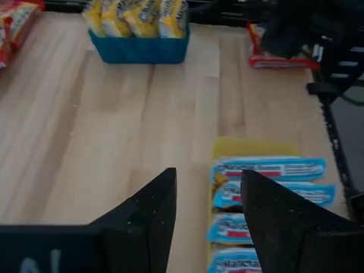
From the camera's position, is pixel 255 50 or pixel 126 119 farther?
pixel 255 50

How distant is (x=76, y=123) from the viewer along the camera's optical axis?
0.426m

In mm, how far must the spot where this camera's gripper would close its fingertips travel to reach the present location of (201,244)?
258

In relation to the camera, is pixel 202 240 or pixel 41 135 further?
pixel 41 135

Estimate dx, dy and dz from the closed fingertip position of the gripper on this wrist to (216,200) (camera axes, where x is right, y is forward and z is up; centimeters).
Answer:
(2.4, 15.2, -4.9)

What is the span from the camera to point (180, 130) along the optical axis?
0.425m

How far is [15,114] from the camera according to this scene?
0.432m

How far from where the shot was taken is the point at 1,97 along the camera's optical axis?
44.8 centimetres

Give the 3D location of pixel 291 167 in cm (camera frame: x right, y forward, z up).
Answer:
(12.7, 28.1, -3.7)

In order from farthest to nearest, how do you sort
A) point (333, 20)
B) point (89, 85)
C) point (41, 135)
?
1. point (89, 85)
2. point (41, 135)
3. point (333, 20)

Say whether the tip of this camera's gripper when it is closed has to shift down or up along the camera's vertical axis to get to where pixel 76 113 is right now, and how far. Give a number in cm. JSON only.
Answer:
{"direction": "up", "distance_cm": 6.1}

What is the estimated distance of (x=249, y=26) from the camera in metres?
0.512

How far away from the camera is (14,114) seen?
1.413 ft

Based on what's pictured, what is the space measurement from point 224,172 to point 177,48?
288mm

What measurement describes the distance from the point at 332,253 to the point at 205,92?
17.16 inches

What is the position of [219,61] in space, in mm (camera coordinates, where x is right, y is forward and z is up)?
(79, 517, 159)

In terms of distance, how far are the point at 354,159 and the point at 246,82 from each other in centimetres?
24.0

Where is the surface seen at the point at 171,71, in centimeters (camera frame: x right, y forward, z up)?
(-2.0, 49.7, 13.1)

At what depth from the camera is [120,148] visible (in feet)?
1.329

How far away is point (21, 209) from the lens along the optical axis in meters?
0.349

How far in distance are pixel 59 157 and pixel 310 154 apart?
412 millimetres

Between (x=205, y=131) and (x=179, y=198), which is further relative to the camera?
(x=205, y=131)

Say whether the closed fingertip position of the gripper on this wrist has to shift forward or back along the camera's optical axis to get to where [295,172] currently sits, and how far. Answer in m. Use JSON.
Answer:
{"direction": "forward", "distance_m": 0.170}

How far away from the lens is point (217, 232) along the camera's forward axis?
9.45 inches

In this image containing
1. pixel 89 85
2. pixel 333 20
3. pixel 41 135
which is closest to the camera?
pixel 333 20

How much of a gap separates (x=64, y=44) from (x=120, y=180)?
339 mm
